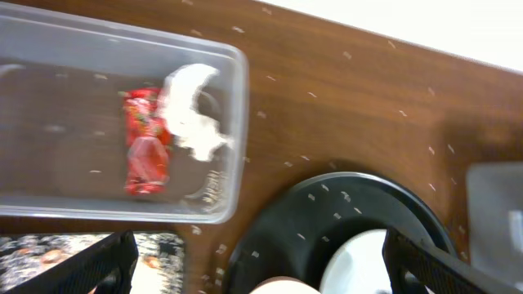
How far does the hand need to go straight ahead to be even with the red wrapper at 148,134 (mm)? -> ~238 millimetres
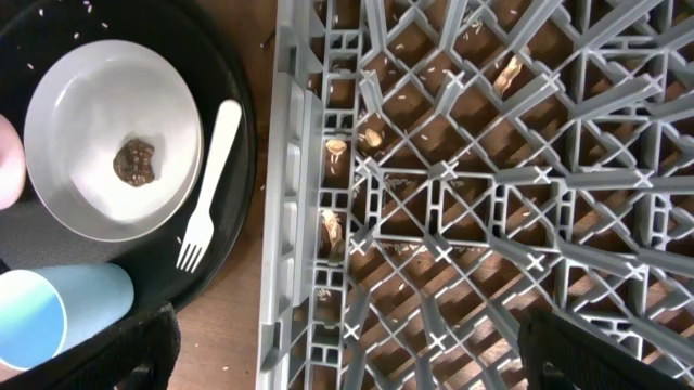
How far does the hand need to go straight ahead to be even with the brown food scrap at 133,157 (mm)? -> ~242 millimetres
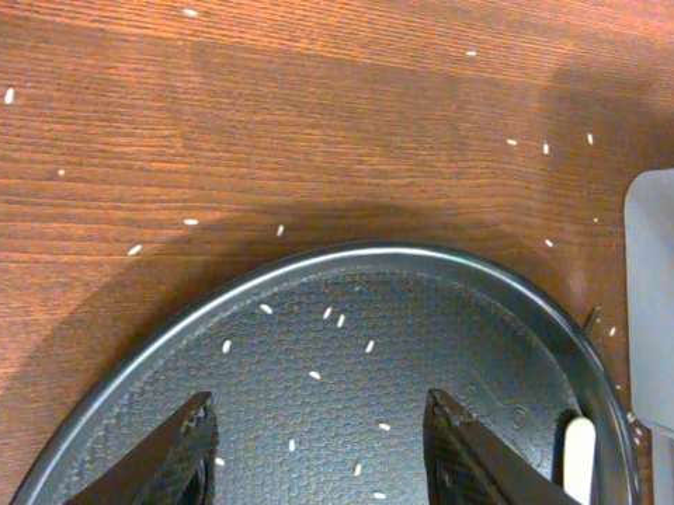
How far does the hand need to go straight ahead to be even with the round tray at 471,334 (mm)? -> ~148 millimetres
